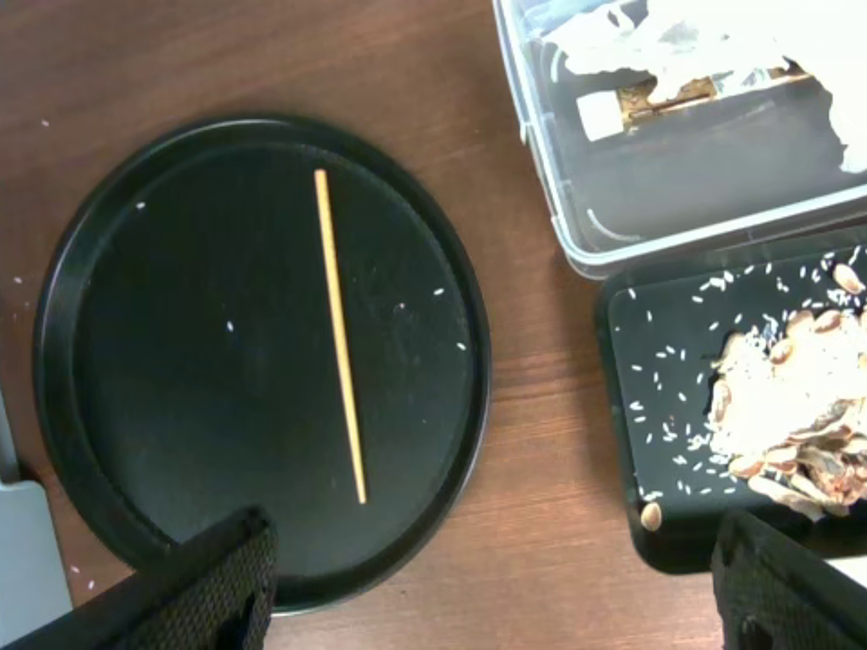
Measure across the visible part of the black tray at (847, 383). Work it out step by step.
True size ≈ 19.5 cm
Opposite edges: (832, 231), (865, 552)
Size in the image = √((865 - 832)² + (552 - 231)²) = 323 px
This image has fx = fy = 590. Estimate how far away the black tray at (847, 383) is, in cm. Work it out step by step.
Distance from the camera = focal length · true size / size in the image = 590 · 19.5 / 323 = 35.6 cm
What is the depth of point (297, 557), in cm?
43.3
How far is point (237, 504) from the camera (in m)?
0.442
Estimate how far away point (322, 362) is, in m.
0.428
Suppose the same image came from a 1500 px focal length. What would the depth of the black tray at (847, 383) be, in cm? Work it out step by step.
Distance from the camera = focal length · true size / size in the image = 1500 · 19.5 / 323 = 90.6 cm
